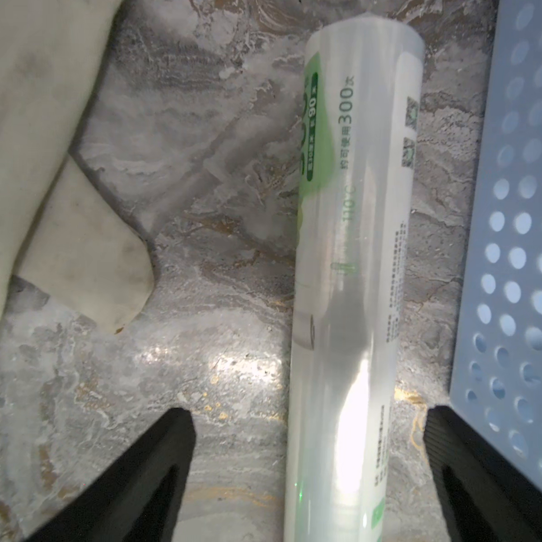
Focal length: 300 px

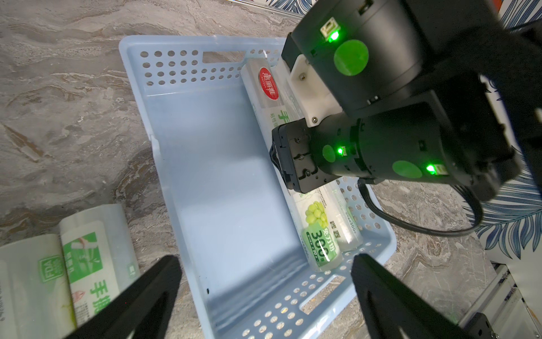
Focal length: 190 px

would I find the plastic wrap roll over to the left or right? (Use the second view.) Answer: Left.
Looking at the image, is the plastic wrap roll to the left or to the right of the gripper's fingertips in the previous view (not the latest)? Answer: Right.
